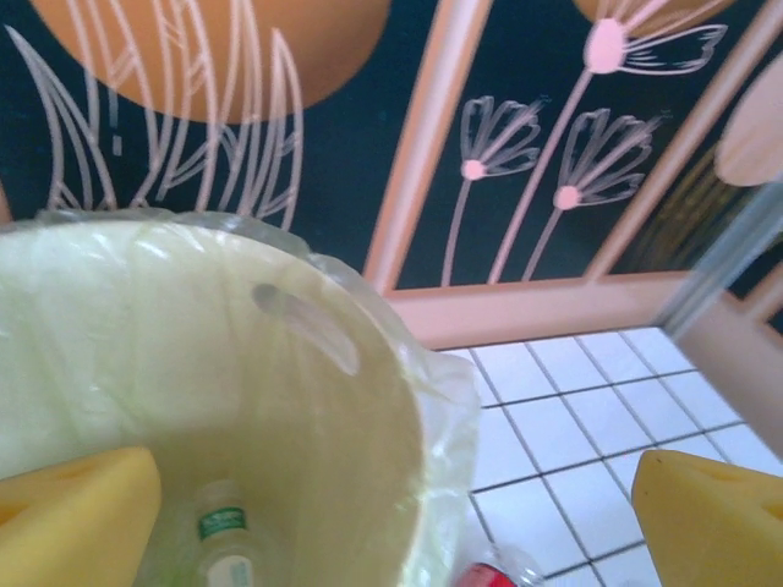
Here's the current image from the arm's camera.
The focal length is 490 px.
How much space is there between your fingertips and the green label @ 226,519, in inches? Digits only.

14.9

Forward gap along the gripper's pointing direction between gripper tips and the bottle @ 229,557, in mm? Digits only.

184

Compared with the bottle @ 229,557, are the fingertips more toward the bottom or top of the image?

Top

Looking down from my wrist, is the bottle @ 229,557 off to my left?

Yes

